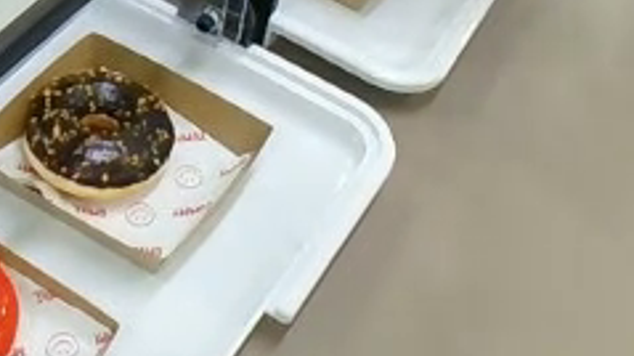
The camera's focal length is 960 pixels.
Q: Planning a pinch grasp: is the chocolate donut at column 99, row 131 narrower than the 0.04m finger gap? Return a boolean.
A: False
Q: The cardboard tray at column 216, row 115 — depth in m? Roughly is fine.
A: 0.61m.
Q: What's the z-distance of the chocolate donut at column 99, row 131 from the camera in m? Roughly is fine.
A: 0.58m.
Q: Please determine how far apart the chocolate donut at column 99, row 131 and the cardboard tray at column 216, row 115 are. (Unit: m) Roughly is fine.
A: 0.08m.
